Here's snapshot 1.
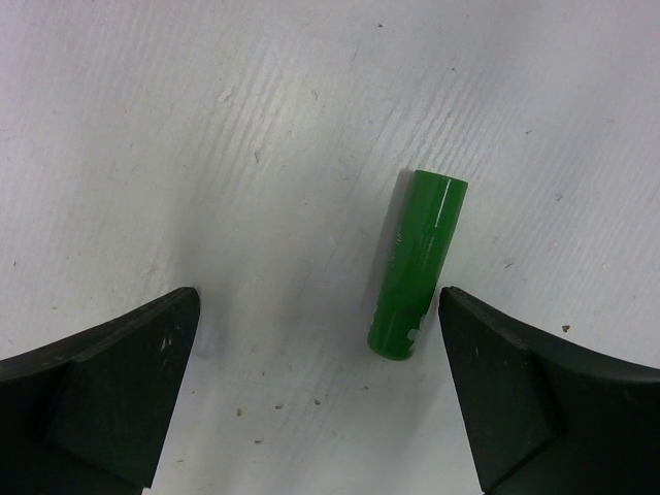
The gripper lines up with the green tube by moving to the right.
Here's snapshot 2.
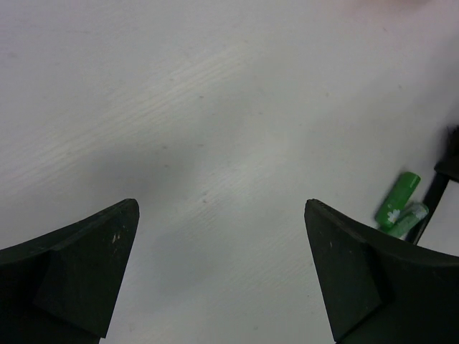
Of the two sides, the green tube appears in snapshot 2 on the right.
